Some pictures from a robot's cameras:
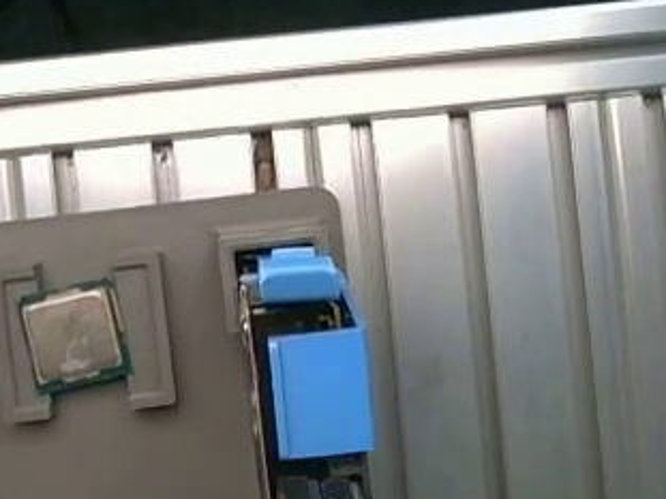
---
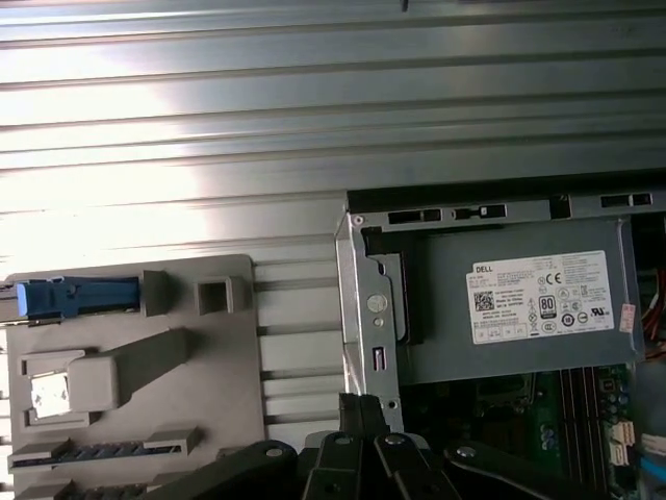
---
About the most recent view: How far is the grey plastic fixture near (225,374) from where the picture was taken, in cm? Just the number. 36.2
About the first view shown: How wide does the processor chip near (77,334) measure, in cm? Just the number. 3.5
